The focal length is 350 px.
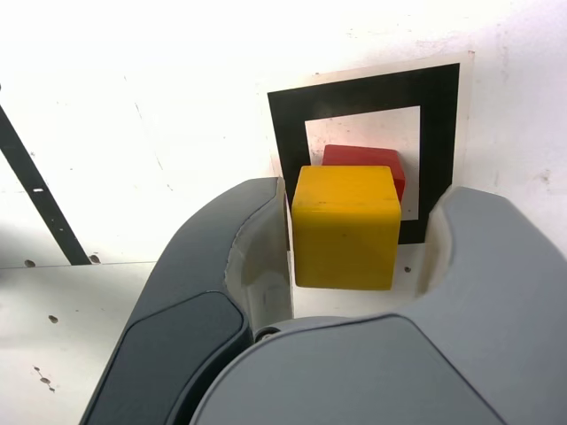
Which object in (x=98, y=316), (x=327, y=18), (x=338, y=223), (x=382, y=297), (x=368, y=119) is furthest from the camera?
(x=98, y=316)

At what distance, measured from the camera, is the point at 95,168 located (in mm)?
231

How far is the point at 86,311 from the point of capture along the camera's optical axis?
0.310 metres

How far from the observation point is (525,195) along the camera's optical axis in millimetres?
196

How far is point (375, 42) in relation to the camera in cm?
16.9

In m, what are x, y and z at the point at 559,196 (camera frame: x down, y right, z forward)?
(-0.010, 0.158, 0.194)

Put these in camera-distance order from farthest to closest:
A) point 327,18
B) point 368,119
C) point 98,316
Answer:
point 98,316 → point 368,119 → point 327,18

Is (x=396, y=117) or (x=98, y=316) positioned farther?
(x=98, y=316)

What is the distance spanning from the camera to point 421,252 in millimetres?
227

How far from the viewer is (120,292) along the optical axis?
29.0cm

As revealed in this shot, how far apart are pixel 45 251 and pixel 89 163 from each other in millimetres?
103

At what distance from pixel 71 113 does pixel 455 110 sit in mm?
224

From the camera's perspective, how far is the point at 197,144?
0.692 ft

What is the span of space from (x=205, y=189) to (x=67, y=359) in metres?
0.273

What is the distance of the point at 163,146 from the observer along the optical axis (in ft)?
0.705

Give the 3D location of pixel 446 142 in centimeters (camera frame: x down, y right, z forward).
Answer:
(-3.8, 9.1, 18.8)

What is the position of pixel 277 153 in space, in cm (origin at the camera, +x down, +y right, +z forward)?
(-3.5, -0.2, 20.6)

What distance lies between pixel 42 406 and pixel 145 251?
1.053ft

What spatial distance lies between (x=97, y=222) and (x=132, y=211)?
0.033m

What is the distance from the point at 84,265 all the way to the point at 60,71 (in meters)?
0.152

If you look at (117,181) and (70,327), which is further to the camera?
(70,327)

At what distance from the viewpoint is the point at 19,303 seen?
319 mm

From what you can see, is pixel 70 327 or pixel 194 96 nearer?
pixel 194 96
